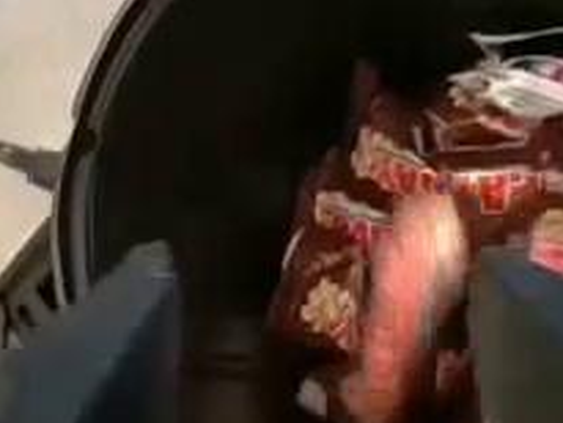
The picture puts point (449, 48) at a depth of 29.3 cm.
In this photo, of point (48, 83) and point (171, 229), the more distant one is point (48, 83).
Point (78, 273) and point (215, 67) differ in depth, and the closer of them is point (78, 273).
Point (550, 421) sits 8.9 cm from the camera.
